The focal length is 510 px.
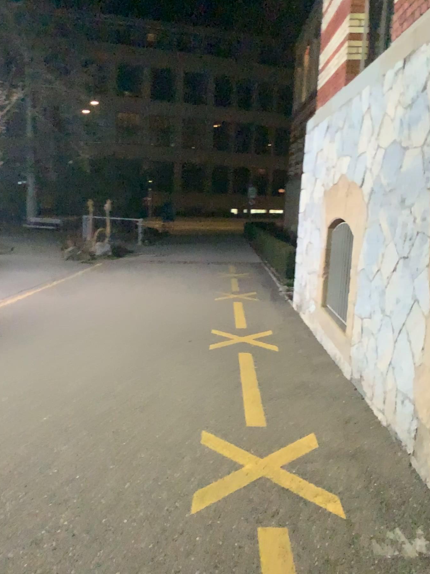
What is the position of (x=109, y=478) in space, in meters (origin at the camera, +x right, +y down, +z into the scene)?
(-0.61, 1.10, 2.91)

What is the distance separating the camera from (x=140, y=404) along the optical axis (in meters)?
4.04

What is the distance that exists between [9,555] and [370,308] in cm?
316

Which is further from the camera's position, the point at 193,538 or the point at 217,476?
the point at 217,476

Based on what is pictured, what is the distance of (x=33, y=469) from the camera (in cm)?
301

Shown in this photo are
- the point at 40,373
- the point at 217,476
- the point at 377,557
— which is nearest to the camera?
the point at 377,557

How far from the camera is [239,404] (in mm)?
4072

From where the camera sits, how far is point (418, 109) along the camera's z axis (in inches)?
128

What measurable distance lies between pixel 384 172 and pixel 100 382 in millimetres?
2966

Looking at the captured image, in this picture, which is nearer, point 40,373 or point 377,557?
point 377,557

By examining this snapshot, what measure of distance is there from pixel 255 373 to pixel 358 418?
4.11ft

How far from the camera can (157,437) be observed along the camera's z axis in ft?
11.3

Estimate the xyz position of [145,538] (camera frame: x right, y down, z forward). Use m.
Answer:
(-0.33, 1.19, 2.39)

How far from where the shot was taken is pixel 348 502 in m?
2.70

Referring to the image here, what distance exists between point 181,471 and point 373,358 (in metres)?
1.95

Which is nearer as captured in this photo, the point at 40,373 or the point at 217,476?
the point at 217,476

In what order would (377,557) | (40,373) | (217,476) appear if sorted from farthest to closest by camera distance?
1. (40,373)
2. (217,476)
3. (377,557)

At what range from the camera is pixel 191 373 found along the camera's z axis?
15.8 feet

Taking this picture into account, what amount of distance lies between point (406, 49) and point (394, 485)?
2.91m

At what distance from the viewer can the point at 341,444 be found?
132 inches

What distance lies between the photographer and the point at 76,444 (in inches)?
131

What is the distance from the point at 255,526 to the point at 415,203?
6.99 feet

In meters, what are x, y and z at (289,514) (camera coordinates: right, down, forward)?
(0.38, 1.16, 2.57)
